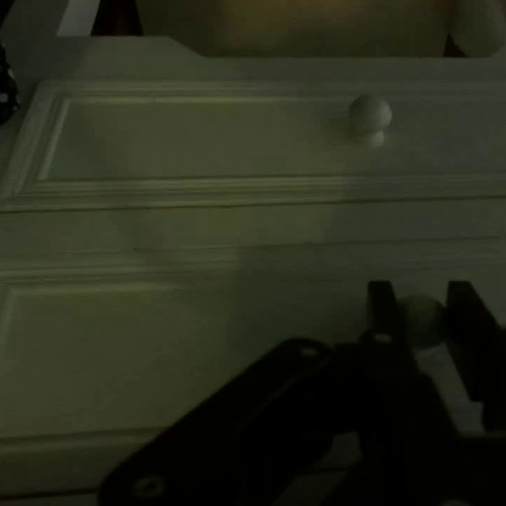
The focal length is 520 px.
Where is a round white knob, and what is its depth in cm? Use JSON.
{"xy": [371, 109], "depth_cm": 22.0}
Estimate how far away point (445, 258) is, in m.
0.192
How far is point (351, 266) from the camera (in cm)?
18.9
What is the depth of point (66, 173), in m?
0.207
